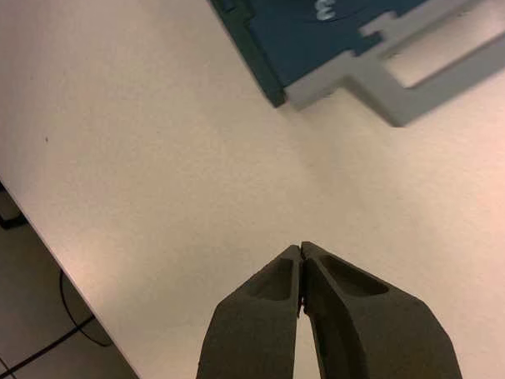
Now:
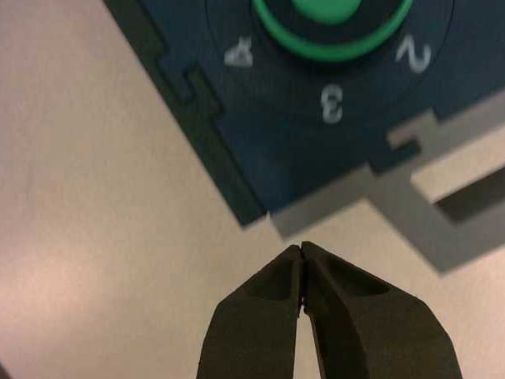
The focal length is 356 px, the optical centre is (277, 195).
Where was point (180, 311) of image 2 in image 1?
[211, 217]
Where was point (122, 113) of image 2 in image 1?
[167, 54]
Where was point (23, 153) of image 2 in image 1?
[88, 89]
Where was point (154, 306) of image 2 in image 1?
[190, 214]
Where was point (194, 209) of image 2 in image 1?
[223, 131]
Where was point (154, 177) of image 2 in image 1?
[192, 106]
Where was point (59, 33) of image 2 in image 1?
out of view
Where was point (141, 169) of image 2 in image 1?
[181, 99]
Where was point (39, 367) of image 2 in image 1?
[94, 271]
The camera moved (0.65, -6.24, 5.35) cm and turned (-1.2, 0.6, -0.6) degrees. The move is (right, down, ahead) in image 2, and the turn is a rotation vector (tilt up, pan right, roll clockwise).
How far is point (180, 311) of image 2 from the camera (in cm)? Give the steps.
Match in image 1: (211, 217)
Lens distortion: small
Corrected for the turn = (211, 217) rotated by (1.2, -0.6, 0.6) degrees = (207, 209)
Disparity in y = 209 - 311 = -102 px
Pixels from centre = 209 - 195 = 14 px
Depth = (focal length * move down - pixels from centre * move ahead) / disparity = (356 * (-6.24) - 14 * 5.35) / (-102) = (-2221.44 - 74.9) / (-102) = -2296.34 / (-102) = 22.5 cm
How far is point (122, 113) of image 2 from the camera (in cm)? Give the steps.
Match in image 1: (167, 54)
Lens distortion: small
Corrected for the turn = (167, 54) rotated by (1.2, -0.6, 0.6) degrees = (163, 44)
Disparity in y = 44 - 113 = -69 px
Pixels from centre = 44 - 195 = -151 px
Depth = (focal length * move down - pixels from centre * move ahead) / disparity = (356 * (-6.24) - (-151) * 5.35) / (-69) = (-2221.44 - (-807.85)) / (-69) = -1413.59 / (-69) = 20.5 cm
